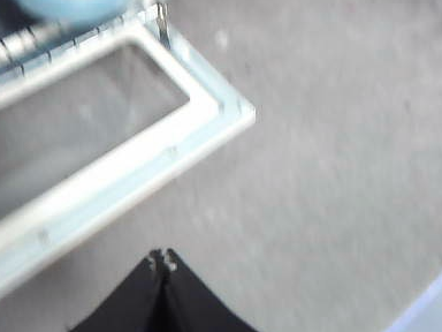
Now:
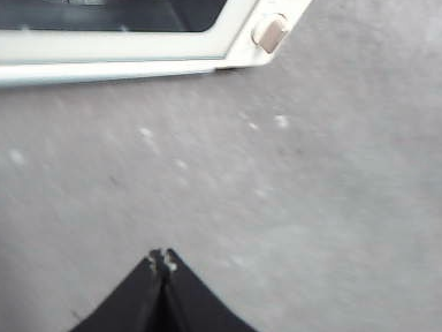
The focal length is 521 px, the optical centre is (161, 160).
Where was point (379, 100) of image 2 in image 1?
out of view
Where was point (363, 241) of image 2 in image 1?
[329, 143]
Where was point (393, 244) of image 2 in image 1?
[360, 135]
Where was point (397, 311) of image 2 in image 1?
[374, 205]
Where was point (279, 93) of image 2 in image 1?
[212, 6]
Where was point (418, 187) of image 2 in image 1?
[378, 59]
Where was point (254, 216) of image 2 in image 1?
[214, 158]
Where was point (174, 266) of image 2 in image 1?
on the gripper
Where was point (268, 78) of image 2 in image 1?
out of view
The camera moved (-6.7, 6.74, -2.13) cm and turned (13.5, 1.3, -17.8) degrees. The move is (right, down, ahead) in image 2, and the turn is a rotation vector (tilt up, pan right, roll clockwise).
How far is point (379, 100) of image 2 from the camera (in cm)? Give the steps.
In image 1: out of view, so can't triangulate
Estimated depth ≈ 66.7 cm
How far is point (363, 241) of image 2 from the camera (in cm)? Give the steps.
In image 1: (329, 143)
Lens distortion: small
With the camera's turn undone = (329, 143) rotated by (-13.5, -1.3, 17.8) degrees = (299, 317)
Parallax in y = 317 - 241 = 76 px
Pixels from centre = 317 - 160 = 157 px
Depth = (focal length * move down - pixels from centre * move ahead) / parallax = (521 * 6.74 - 157 * (-2.13)) / 76 = (3511.54 - (-334.41)) / 76 = 3845.95 / 76 = 50.6 cm
